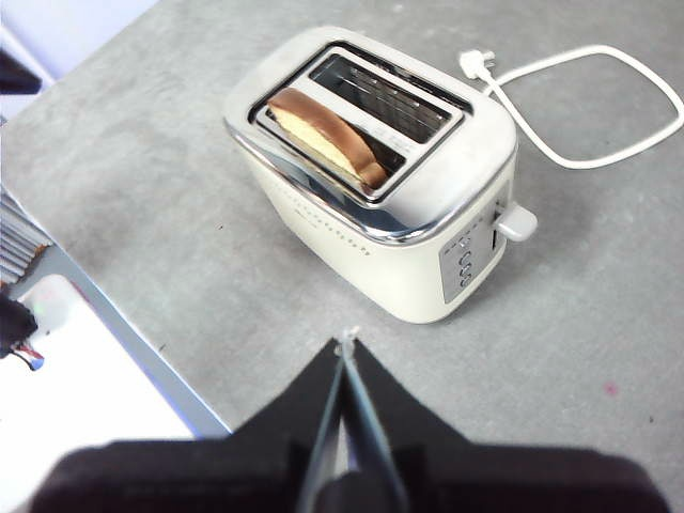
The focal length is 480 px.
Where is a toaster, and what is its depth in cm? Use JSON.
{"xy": [417, 241], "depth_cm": 33.7}
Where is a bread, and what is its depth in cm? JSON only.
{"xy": [300, 114], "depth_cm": 34.6}
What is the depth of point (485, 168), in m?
0.347
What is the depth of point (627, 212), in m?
0.499
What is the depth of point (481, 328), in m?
0.474
